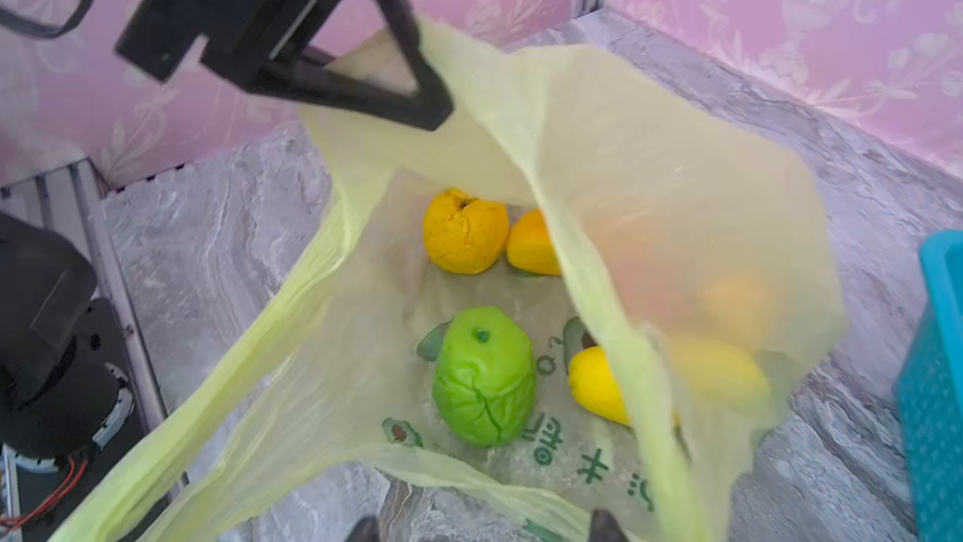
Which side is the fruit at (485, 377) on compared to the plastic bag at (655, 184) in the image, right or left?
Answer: Left
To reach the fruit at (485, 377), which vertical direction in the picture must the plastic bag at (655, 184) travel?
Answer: Down
